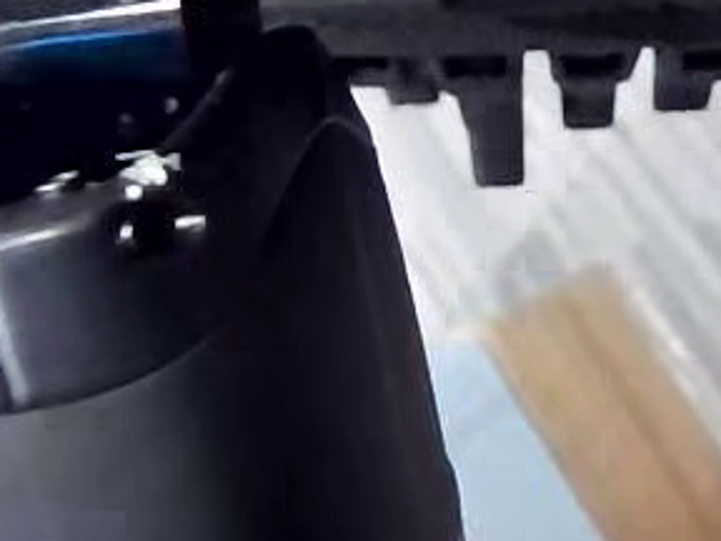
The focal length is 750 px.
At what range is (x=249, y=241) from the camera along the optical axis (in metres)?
0.058

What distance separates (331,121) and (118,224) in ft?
0.078

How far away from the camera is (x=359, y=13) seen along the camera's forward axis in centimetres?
7.8

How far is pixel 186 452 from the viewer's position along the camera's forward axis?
5.8 centimetres

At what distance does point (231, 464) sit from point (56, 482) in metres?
0.011

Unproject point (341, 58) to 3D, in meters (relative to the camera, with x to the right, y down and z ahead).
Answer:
(-0.002, -0.026, 0.090)

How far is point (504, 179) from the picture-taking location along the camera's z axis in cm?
13.0

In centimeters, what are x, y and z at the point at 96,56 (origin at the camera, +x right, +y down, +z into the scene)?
(-2.1, -1.7, 6.2)

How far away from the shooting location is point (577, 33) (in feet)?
0.272

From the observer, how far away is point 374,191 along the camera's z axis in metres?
0.074

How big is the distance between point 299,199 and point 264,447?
19mm

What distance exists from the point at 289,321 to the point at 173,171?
16 millimetres

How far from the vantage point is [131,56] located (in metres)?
0.062

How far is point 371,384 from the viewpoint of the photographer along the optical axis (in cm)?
7.1

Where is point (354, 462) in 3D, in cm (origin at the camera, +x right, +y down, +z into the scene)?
(0.0, 1.6, 6.9)

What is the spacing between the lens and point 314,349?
6.4 centimetres

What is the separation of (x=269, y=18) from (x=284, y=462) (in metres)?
0.044

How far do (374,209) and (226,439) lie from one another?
0.026 metres
